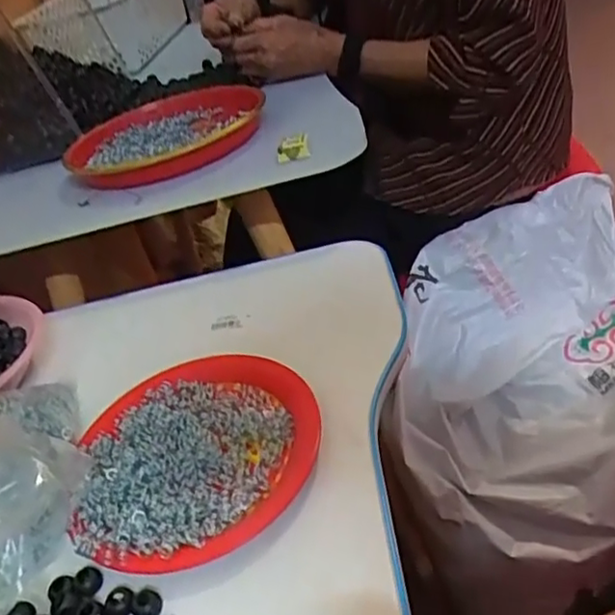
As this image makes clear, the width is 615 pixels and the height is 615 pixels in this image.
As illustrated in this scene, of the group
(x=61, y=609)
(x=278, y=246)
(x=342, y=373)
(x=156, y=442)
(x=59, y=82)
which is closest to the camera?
(x=61, y=609)

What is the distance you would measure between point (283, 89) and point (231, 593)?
59.3 centimetres

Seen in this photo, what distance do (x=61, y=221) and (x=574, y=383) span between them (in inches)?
26.32

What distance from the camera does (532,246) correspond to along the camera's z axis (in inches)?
34.46

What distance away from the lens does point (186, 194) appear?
57.5 cm

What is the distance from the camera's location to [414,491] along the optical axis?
776mm

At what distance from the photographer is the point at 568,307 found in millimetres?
887

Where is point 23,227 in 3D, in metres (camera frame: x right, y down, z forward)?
(-0.276, -0.078, 0.621)

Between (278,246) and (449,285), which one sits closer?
(278,246)

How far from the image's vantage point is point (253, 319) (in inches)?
20.73

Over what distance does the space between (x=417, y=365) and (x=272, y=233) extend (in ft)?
0.951

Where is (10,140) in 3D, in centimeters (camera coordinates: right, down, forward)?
(-34.7, -19.5, 74.6)

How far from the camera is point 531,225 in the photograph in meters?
0.883

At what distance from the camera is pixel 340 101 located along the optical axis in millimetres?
686

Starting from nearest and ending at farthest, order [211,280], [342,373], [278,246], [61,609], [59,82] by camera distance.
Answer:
[61,609], [342,373], [211,280], [278,246], [59,82]

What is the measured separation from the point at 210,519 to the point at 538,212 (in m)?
0.686

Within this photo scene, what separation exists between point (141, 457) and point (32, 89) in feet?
1.756

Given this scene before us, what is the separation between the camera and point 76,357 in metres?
0.570

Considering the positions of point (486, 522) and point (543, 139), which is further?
point (543, 139)

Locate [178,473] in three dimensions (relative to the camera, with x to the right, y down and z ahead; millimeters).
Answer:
(-80, 103, 395)

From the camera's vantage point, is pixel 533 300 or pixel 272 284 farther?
pixel 533 300

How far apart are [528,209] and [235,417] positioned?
2.062 feet

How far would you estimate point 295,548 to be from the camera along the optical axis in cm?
35.5
